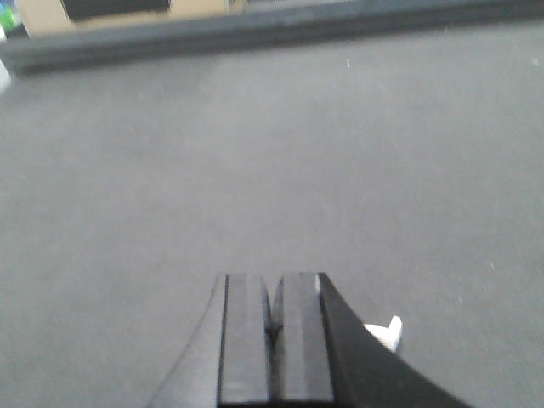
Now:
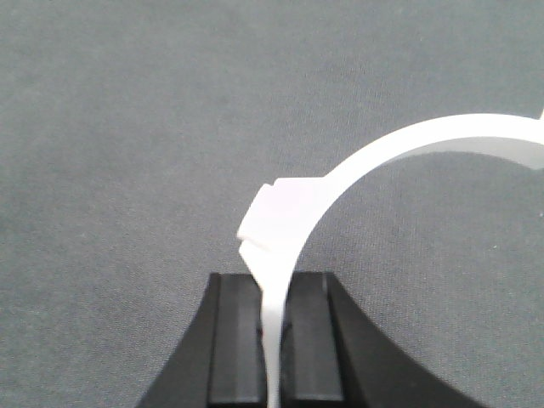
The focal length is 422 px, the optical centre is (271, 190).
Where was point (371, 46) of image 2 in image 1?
[325, 162]
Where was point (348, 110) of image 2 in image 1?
[315, 213]
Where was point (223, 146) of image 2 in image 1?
[216, 260]
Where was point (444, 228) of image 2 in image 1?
[412, 291]
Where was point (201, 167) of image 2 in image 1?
[200, 280]
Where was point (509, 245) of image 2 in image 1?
[469, 295]
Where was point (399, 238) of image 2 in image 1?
[375, 307]
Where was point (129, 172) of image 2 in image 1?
[139, 296]
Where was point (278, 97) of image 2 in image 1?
[257, 213]
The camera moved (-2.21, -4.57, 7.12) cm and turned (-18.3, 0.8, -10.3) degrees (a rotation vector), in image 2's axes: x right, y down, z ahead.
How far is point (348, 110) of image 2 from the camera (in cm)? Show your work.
Match in image 1: (315, 213)
Lens distortion: small
With the camera's turn undone = (315, 213) rotated by (18.3, -0.8, 10.3) degrees = (318, 84)
Disparity in x = 318 - 348 = -30 px
Pixels from centre = 318 - 271 = 47 px
Depth = (focal length · move right - pixels from centre · move ahead) / disparity = (422 · (-2.21) - 47 · 7.12) / (-30) = (-932.62 - 334.64) / (-30) = -1267.26 / (-30) = 42.2 cm
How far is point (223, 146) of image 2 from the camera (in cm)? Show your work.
Match in image 1: (216, 260)
Lens distortion: small
With the camera's turn undone = (216, 260) rotated by (18.3, -0.8, 10.3) degrees = (210, 113)
Disparity in y = 113 - 146 = -33 px
Pixels from centre = 113 - 190 = -77 px
Depth = (focal length · move down - pixels from centre · move ahead) / disparity = (422 · (-4.57) - (-77) · 7.12) / (-33) = (-1928.54 - (-548.24)) / (-33) = -1380.3 / (-33) = 41.8 cm
